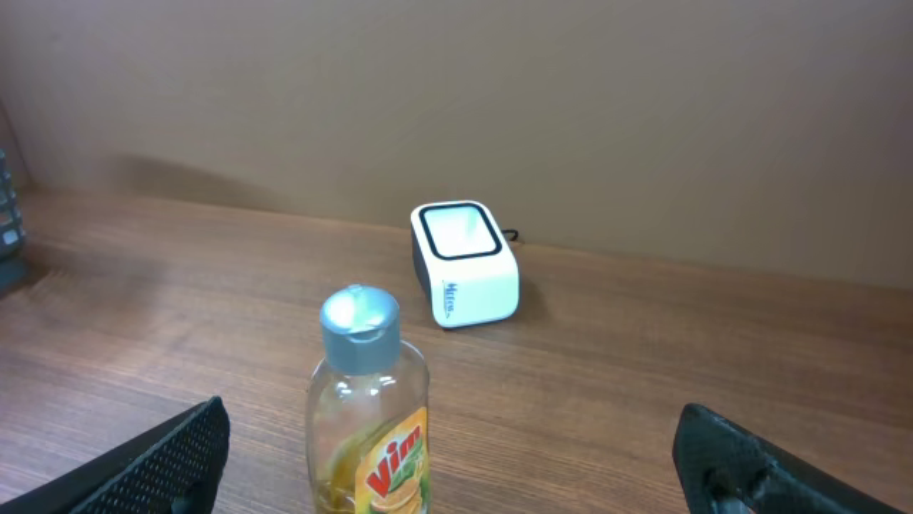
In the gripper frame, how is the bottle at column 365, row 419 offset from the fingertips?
3.5 centimetres to the left, 6.5 centimetres down and 7.0 centimetres forward.
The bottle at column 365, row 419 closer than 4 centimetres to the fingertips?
No.
